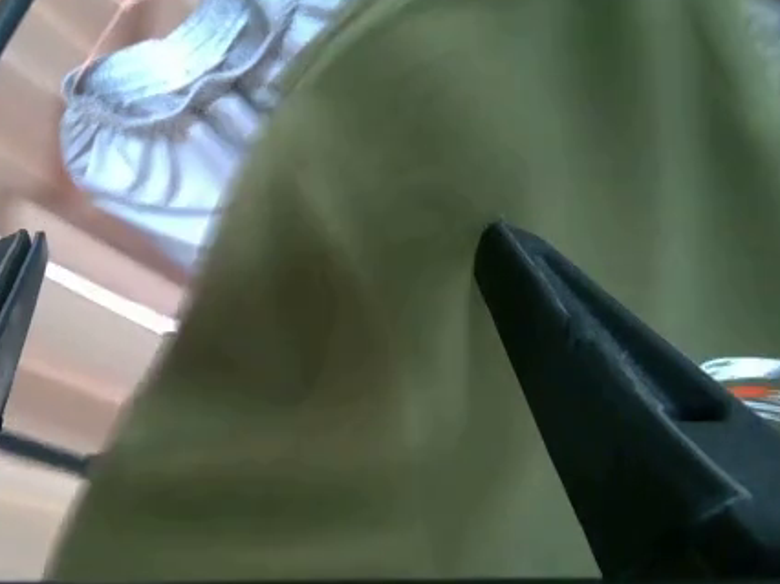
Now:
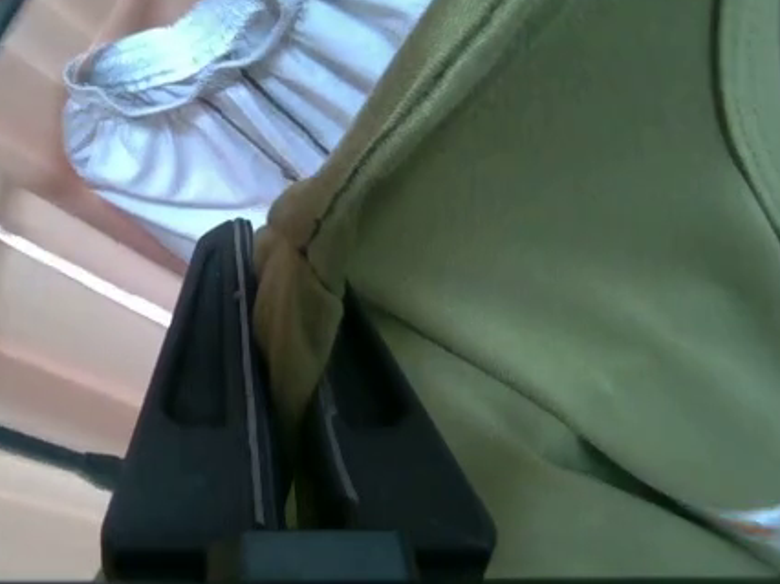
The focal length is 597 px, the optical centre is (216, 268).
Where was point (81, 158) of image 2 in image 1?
[78, 167]
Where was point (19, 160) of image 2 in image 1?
[15, 169]
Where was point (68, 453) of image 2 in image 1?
[68, 455]
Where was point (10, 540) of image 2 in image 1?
[12, 546]
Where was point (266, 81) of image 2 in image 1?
[255, 92]
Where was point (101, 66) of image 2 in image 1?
[98, 78]
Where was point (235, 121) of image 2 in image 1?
[226, 131]
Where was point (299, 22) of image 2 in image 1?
[288, 35]
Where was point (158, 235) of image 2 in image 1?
[155, 241]
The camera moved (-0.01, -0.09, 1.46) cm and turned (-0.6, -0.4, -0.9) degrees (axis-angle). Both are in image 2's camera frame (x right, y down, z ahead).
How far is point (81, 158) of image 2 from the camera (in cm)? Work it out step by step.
Same point in image 1: (78, 167)
Lens distortion: small
Corrected for the turn = (78, 167) rotated by (0.6, 0.4, 0.9) degrees = (84, 159)
Parallax in x = 84 - 81 = 3 px, too small to triangulate
Depth ~ 65.7 cm
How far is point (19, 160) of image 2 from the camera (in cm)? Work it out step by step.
Same point in image 1: (15, 169)
Lens distortion: small
Corrected for the turn = (15, 169) rotated by (0.6, 0.4, 0.9) degrees = (21, 160)
Parallax in x = 21 - 19 = 2 px, too small to triangulate
Depth ~ 68.8 cm
